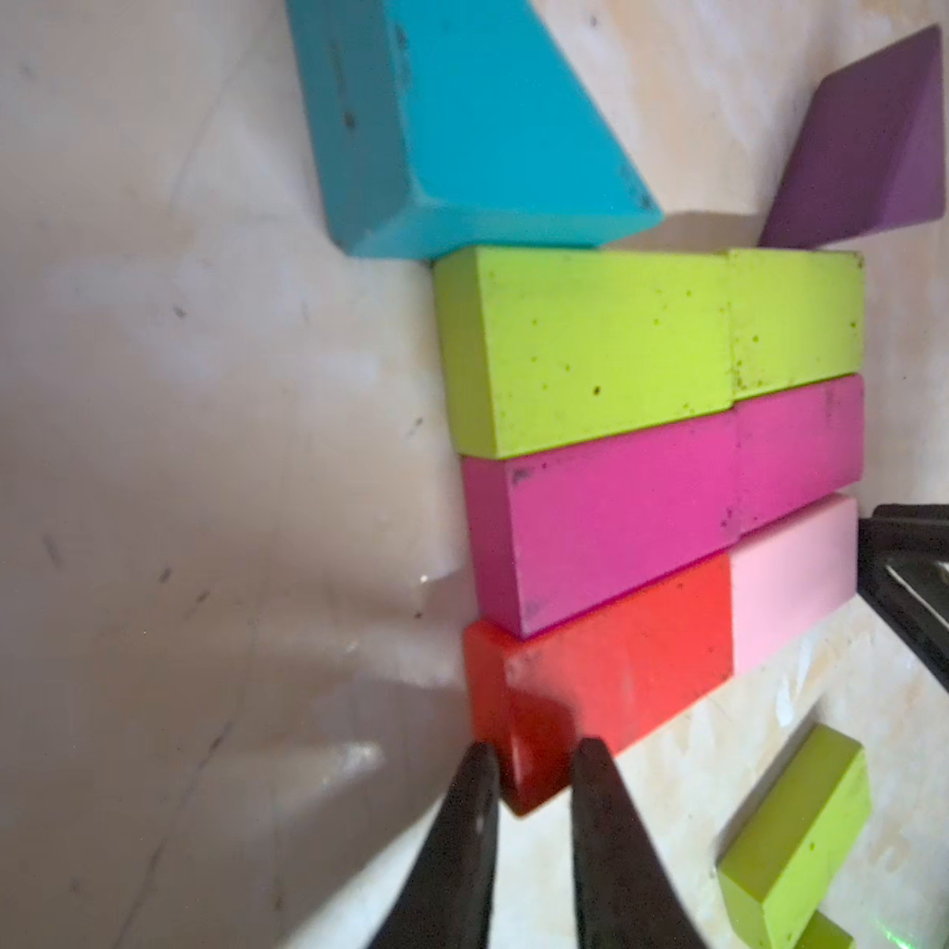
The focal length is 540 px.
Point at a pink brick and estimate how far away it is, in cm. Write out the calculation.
Location: (801, 426)
Endpoints: (785, 390), (811, 503)
Size in pixels = sqrt((811 - 785)^2 + (503 - 390)^2) = 116 px
Actual size: about 3.0 cm
Distance from the camera = focal length * actual size / size in pixels = 540 * 3.0 / 116 = 14.0 cm
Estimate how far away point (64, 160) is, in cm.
6.0
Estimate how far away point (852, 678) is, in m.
0.20
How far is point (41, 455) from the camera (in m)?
0.06
